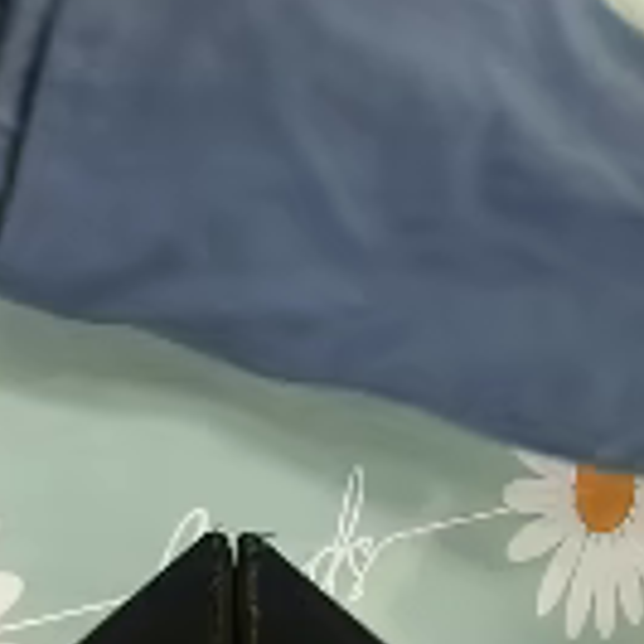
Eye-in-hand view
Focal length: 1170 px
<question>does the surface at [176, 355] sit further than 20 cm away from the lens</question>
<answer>Yep</answer>
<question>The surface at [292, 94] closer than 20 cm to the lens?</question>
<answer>Nope</answer>
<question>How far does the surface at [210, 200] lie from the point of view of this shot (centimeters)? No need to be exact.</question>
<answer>33 cm</answer>
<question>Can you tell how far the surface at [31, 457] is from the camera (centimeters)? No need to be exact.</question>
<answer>31 cm</answer>
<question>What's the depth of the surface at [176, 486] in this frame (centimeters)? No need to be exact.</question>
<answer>34 cm</answer>
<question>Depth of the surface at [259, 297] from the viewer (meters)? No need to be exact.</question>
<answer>0.34 m</answer>
